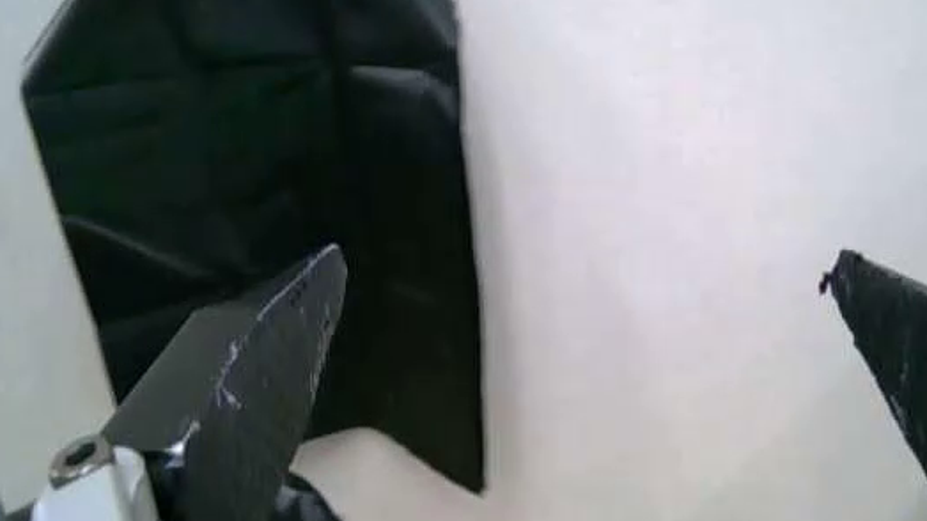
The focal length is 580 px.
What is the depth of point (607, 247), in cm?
43.1
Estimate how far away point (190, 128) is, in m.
0.392
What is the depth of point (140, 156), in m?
0.387
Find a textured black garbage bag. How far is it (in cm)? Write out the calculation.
Location: (243, 100)
Edge pixels: (50, 179), (460, 147)
Apparent size = √((460 - 50)² + (179 - 147)²) = 411 px
Real size ≈ 26.9 cm
Distance from the camera = focal length × real size / apparent size = 580 × 26.9 / 411 = 38.0 cm
